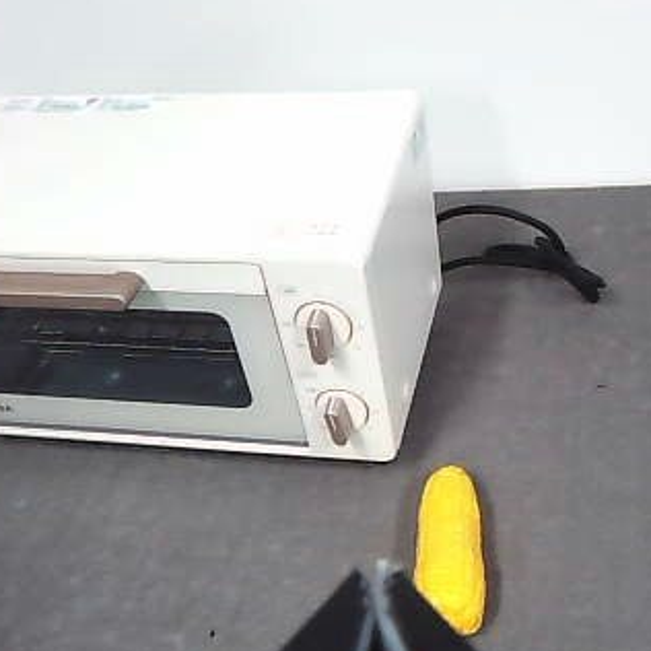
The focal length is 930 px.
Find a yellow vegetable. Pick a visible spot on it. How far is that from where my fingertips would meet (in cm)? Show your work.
Where the fingertips would meet: pixel (382, 592), depth ≈ 13.4 cm
Yellow vegetable: pixel (452, 569), depth ≈ 57.3 cm
Forward = object depth - fingertip depth = 57.3 - 13.4 = 43.9 cm
Right of the fingertips ≈ 4.3 cm
Down from the fingertips ≈ 7.1 cm
Total distance = √(forward² + right² + down²) = √(43.9² + 4.3² + 7.1²) = 44.7 cm
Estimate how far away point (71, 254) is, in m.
0.57
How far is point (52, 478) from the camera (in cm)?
72.0
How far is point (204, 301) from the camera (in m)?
0.58
